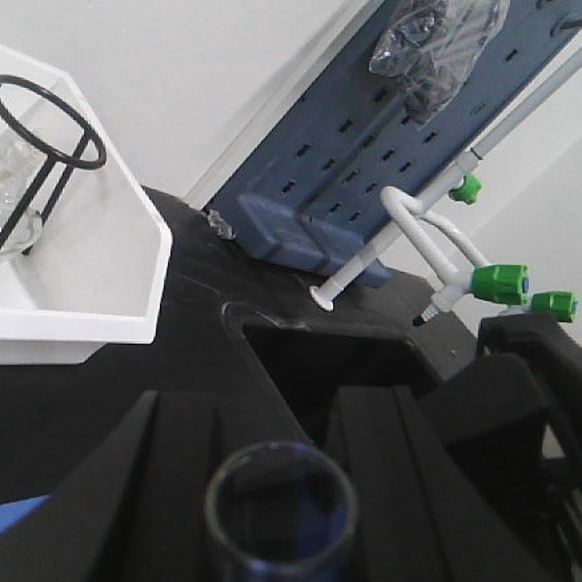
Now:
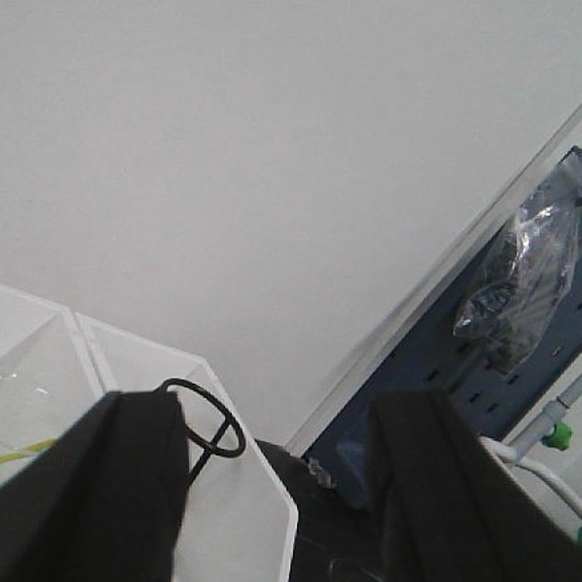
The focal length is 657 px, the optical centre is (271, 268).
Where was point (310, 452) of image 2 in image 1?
[211, 204]
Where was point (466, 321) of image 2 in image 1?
[385, 54]
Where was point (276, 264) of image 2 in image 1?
out of view
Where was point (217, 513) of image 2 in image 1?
[81, 239]
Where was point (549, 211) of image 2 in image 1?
out of view
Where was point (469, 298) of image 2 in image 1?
[390, 28]
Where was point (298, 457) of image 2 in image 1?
[198, 209]
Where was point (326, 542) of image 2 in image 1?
[222, 287]
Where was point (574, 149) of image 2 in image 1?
out of view
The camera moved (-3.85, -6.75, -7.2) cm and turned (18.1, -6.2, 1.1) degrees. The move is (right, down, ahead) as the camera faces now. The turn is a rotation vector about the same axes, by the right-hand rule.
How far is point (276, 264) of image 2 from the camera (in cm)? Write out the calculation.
In image 1: out of view, so can't triangulate
Depth by eye ≈ 75.0 cm
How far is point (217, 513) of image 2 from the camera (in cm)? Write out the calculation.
In image 1: (81, 239)
Lens distortion: small
Corrected for the turn = (81, 239) rotated by (-18.1, 6.2, -1.1) degrees = (152, 452)
Parallax in x = 152 − 217 = -65 px
Pixels from centre = 152 − 271 = -119 px
Depth = (focal length × move right − pixels from centre × move ahead) / parallax = (657 × (-3.85) − (-119) × (-7.2)) / (-65) = (-2529.45 − 856.8) / (-65) = -3386.25 / (-65) = 52.1 cm
